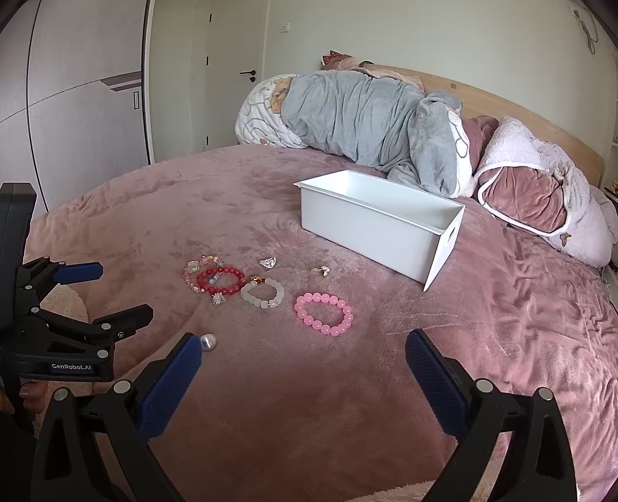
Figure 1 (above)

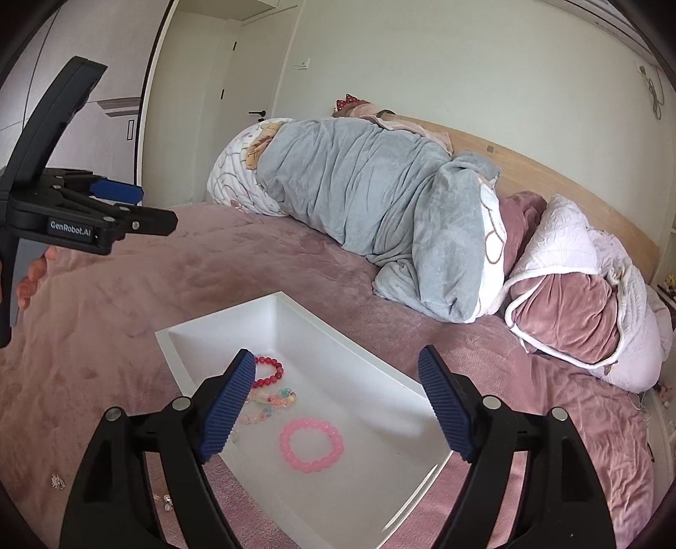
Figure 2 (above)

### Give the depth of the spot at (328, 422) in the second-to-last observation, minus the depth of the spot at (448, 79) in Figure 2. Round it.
-70 cm.

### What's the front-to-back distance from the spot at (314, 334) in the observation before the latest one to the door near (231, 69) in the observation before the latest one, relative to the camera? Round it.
158 cm.

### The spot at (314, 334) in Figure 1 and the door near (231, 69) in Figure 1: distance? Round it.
254 cm.

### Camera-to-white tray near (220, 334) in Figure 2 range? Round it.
31 cm.

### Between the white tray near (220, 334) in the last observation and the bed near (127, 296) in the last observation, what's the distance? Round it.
28 cm.

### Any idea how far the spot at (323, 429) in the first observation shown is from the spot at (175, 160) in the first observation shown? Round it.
92 cm.

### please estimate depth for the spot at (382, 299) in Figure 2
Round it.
59 cm.

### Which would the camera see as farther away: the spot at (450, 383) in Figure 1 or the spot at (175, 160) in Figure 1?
The spot at (175, 160) in Figure 1.

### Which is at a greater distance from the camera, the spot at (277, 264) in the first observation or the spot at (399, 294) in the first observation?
The spot at (277, 264) in the first observation.

